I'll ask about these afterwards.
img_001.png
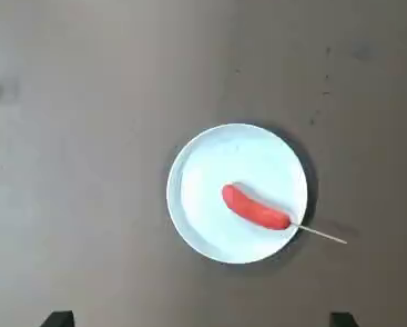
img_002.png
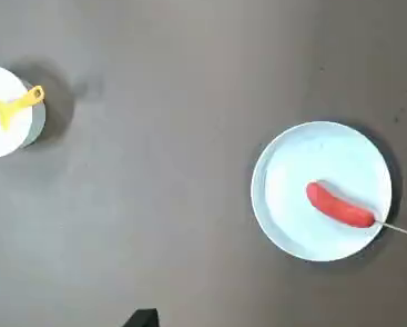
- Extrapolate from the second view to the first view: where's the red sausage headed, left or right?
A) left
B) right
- A)
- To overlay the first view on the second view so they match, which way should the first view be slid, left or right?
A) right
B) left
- A)
